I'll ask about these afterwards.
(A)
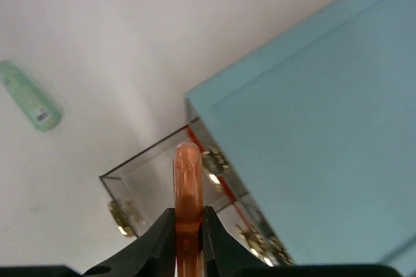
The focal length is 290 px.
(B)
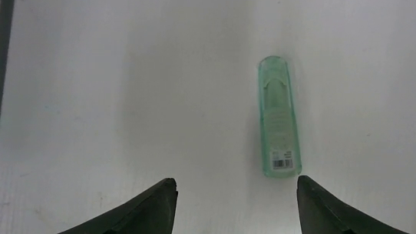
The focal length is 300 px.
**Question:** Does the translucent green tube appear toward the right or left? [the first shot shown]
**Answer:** left

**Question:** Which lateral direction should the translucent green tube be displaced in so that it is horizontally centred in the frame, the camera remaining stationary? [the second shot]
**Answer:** left

